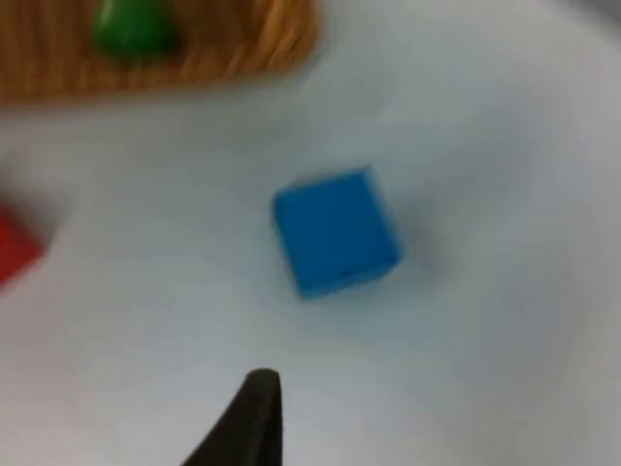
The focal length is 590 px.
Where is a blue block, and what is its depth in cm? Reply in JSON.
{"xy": [337, 235], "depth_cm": 26.9}
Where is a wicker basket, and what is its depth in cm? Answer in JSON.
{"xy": [234, 39], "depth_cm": 33.3}
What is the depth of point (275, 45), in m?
0.303
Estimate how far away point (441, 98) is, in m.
0.349
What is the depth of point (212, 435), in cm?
8.8
